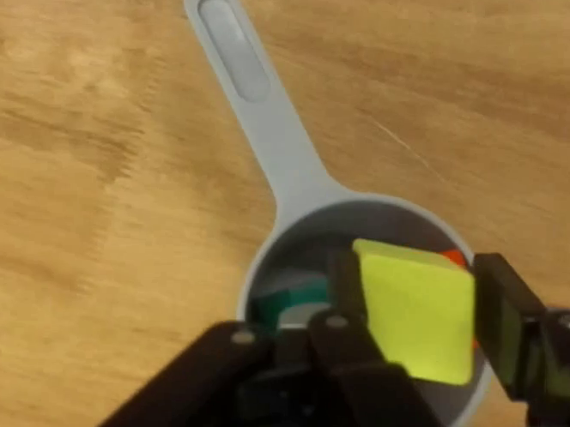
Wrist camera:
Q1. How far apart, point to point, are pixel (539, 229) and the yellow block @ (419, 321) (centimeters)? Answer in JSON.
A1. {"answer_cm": 12.8}

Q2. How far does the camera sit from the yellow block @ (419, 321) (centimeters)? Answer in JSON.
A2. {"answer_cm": 17.5}

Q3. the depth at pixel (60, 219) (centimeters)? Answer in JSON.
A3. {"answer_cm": 25.2}

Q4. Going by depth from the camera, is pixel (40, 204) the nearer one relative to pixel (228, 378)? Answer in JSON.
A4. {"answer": false}

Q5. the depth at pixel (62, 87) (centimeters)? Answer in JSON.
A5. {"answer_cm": 25.9}

